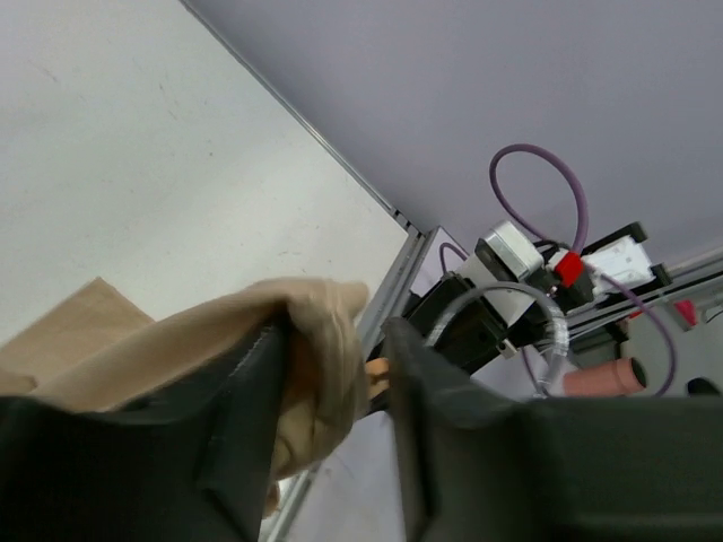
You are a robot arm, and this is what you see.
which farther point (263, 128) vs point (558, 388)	point (558, 388)
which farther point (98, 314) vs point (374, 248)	point (374, 248)
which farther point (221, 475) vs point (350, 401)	point (350, 401)
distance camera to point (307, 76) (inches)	29.4
